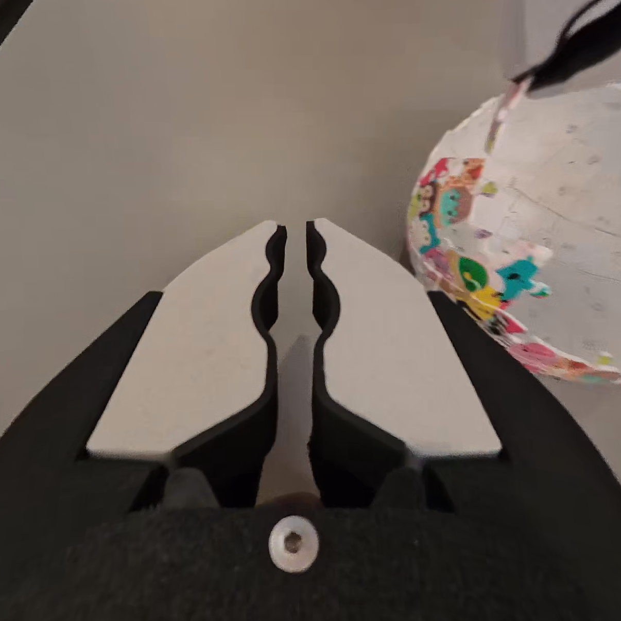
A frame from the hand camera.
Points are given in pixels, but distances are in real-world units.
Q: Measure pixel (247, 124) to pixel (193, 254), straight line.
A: The distance is about 0.088 m.
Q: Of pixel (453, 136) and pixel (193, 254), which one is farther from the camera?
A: pixel (193, 254)
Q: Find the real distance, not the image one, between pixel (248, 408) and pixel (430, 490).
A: It comes to 0.030 m.
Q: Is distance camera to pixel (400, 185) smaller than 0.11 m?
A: no
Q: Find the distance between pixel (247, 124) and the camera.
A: Close to 0.244 m.
